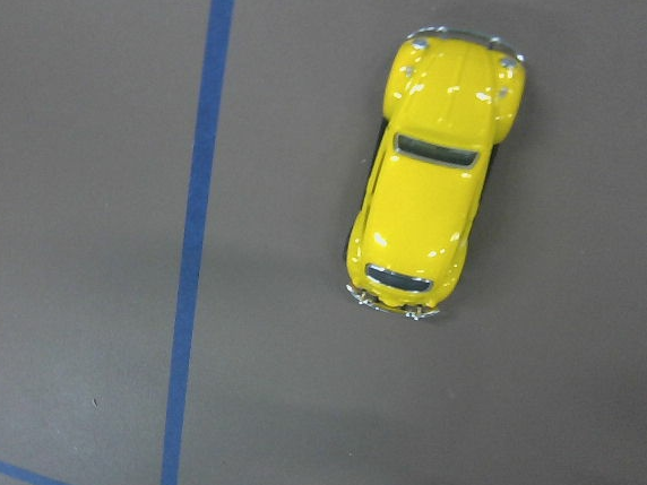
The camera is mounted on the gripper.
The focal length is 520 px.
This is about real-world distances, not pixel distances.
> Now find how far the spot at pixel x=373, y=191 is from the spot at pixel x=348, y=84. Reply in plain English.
They're about 4.7 centimetres apart.
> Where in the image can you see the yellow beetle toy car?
x=437, y=170
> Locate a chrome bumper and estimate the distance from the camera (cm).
x=414, y=312, 22.1 centimetres
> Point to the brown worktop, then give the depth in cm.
x=537, y=406, 24.7 centimetres
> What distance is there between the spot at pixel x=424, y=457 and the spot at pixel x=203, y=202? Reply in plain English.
I'd say 16.9 centimetres.
